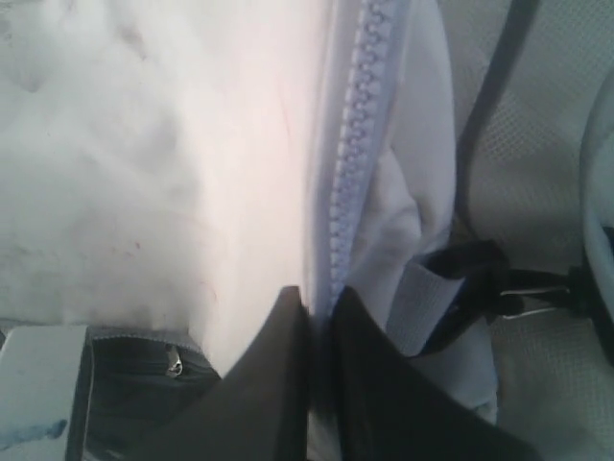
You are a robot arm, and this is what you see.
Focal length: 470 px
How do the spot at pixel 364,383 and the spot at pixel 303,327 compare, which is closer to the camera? spot at pixel 364,383
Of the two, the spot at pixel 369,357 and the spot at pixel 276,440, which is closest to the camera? spot at pixel 276,440
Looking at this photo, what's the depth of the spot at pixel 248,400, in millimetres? 72
